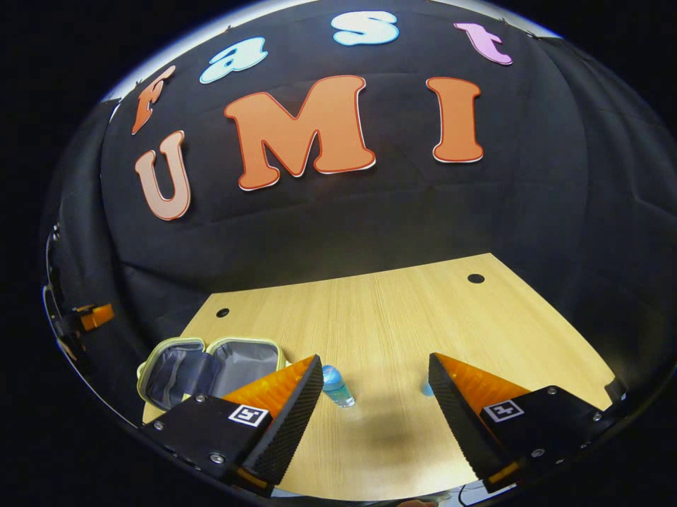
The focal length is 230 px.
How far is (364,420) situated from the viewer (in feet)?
0.922

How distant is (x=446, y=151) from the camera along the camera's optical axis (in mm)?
500

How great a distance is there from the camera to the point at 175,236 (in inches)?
25.53

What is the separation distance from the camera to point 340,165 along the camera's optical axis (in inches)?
21.18

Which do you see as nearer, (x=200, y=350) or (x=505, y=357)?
(x=505, y=357)

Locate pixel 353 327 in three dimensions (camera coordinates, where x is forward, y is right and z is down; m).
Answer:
(0.518, 0.033, 0.203)

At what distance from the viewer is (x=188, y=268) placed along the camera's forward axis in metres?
0.723

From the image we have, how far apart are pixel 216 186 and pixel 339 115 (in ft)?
1.309

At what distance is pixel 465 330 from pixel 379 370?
0.694 feet

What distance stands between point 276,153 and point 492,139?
0.598 metres

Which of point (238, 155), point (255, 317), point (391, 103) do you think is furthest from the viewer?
point (255, 317)

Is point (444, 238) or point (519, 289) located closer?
point (519, 289)

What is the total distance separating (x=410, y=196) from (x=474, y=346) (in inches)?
18.08

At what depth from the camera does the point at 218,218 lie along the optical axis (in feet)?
2.035

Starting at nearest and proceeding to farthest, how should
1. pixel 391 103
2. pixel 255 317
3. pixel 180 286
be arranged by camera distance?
pixel 391 103
pixel 255 317
pixel 180 286

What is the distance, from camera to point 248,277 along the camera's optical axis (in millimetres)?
756

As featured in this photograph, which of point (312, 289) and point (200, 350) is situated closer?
point (200, 350)

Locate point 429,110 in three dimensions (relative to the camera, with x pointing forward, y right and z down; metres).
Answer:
(0.436, 0.216, -0.423)

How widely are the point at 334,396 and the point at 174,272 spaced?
2.656ft

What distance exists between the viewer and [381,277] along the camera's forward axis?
2.280 ft

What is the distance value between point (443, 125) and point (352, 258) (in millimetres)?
520

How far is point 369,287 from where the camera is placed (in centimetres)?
66.3

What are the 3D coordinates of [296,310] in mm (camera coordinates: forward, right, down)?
(634, -125, 187)
